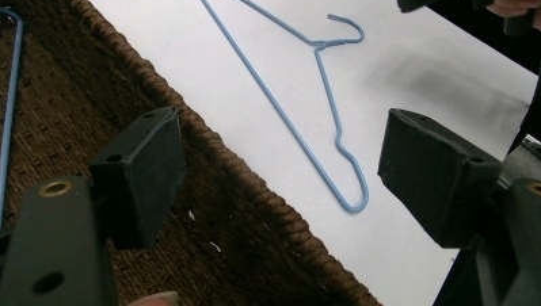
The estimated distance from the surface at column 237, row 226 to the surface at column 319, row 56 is 28.0 cm.
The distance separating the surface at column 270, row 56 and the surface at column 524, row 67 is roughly 45.0 cm.
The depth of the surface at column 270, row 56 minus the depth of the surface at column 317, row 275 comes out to 23.8 cm.
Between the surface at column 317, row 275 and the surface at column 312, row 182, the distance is 16.1 cm.
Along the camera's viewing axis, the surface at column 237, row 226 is 14.7 cm out.
